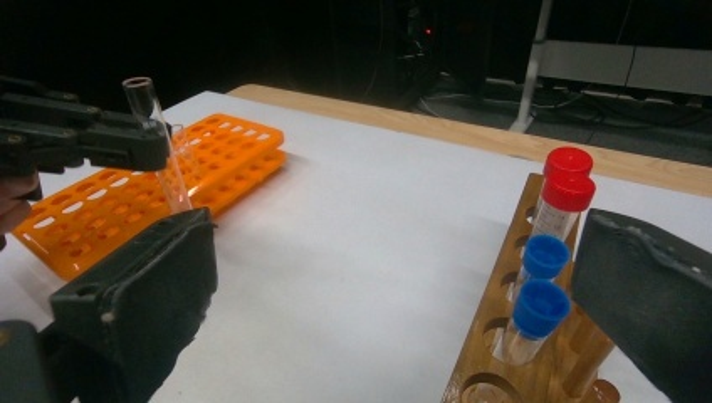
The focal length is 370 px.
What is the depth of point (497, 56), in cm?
192.6
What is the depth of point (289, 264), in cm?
31.8
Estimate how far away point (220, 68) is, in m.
1.414
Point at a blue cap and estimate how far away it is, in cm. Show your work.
Pixel: (543, 306)
Edges: (519, 328), (557, 285)
Span in the image = sqrt((557 - 519)^2 + (328 - 285)^2) = 57 px
Physical span: about 2.0 cm
Distance from the camera = focal length * physical span / span in the image = 370 * 2.0 / 57 = 13.0 cm
